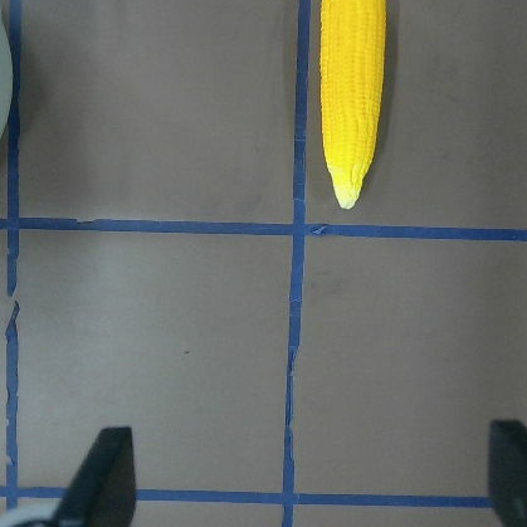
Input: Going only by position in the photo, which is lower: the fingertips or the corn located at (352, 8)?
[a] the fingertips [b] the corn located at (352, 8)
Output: a
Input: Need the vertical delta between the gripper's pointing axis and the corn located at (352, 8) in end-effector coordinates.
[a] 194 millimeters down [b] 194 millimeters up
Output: b
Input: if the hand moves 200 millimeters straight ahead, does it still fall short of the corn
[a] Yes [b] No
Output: a
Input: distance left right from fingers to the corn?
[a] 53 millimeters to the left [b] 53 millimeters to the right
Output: b
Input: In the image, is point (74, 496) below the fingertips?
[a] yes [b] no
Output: a
